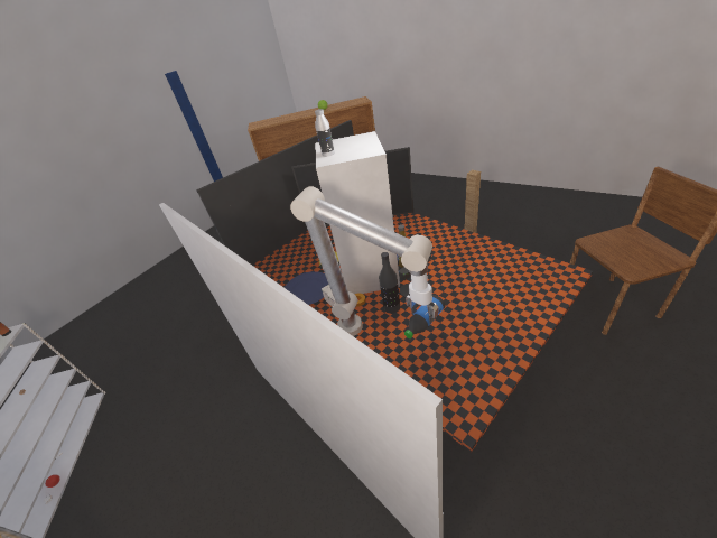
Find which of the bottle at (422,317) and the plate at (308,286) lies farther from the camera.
The plate
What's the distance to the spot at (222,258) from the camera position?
1.18 m
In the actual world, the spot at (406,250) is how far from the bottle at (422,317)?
0.31 m
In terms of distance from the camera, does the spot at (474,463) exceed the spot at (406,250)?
Yes
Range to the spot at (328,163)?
1.23 m
